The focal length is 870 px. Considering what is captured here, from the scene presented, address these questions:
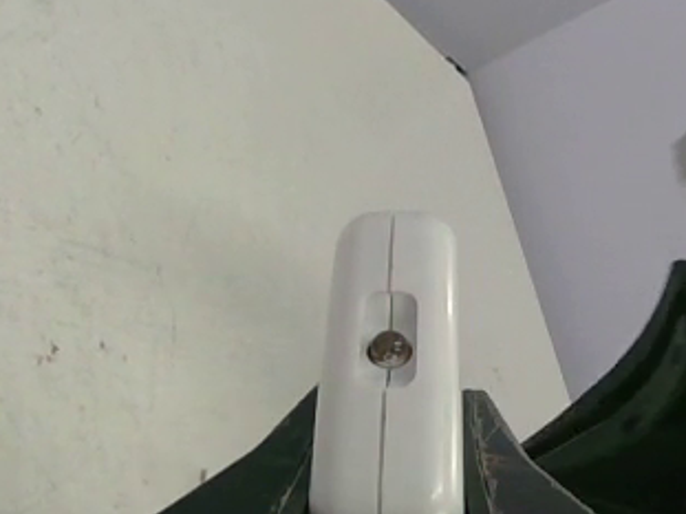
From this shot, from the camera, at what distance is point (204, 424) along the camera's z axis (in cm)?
37.0

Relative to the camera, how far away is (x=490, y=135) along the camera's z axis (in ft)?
3.278

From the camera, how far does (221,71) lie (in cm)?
50.9

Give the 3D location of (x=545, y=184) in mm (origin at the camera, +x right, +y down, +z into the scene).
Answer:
(223, -80, 942)

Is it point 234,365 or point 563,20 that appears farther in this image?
point 563,20

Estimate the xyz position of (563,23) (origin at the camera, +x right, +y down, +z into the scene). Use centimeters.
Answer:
(25.1, -26.6, 98.0)

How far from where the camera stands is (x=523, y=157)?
966mm

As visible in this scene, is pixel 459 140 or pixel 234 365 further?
pixel 459 140

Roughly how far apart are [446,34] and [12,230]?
28.63 inches

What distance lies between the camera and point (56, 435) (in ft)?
0.997

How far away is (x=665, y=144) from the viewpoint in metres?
0.880

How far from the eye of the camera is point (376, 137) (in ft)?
2.222

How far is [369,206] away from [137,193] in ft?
0.781

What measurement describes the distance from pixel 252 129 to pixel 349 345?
16.70 inches

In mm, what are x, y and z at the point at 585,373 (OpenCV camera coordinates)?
(248, 119, 865)

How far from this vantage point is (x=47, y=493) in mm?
291

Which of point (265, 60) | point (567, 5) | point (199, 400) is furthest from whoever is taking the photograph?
point (567, 5)

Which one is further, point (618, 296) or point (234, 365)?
point (618, 296)

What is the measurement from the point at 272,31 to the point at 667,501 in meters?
0.414

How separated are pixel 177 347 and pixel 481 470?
290mm

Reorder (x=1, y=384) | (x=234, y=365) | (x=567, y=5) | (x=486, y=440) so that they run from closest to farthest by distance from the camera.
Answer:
1. (x=486, y=440)
2. (x=1, y=384)
3. (x=234, y=365)
4. (x=567, y=5)

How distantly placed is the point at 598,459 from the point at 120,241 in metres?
0.214

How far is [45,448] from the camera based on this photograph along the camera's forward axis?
29.8 centimetres
